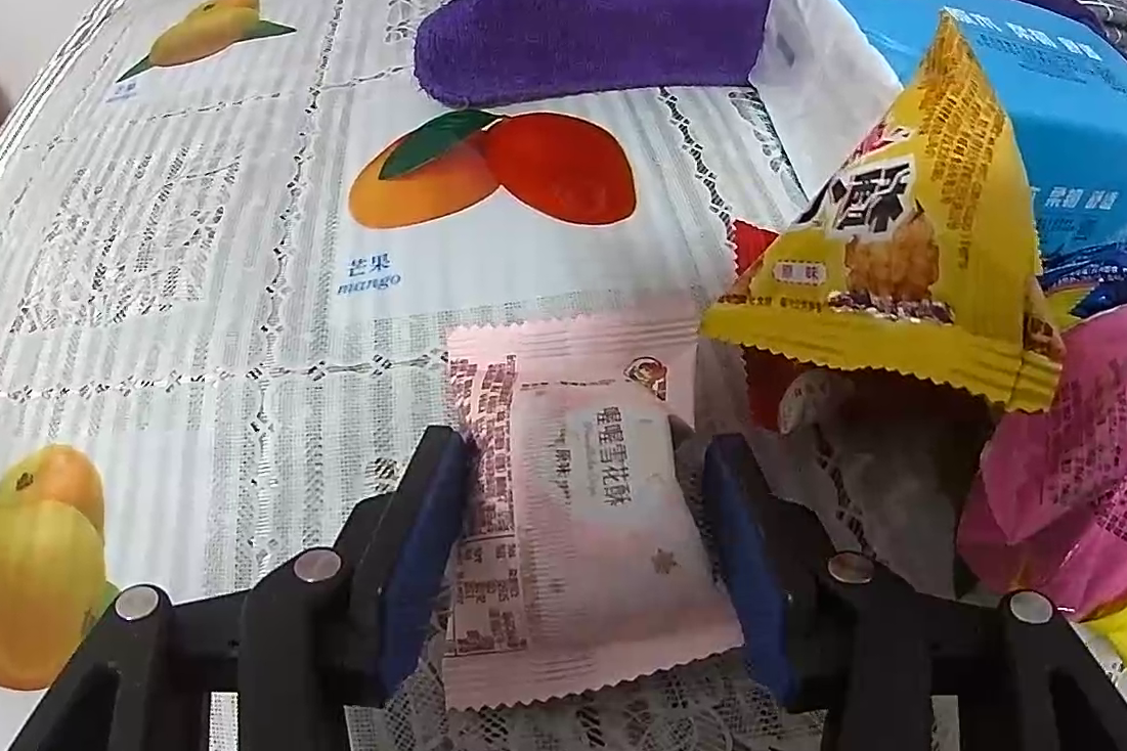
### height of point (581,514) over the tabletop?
0.015 metres.

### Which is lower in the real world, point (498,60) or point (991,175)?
Point (498,60).

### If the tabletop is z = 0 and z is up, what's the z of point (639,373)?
0.018 metres.

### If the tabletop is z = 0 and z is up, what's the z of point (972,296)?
0.063 metres.

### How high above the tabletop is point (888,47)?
0.056 metres.

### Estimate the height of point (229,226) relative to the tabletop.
0.000 metres.

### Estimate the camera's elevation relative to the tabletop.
0.121 metres.

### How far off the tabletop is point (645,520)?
0.016 metres.

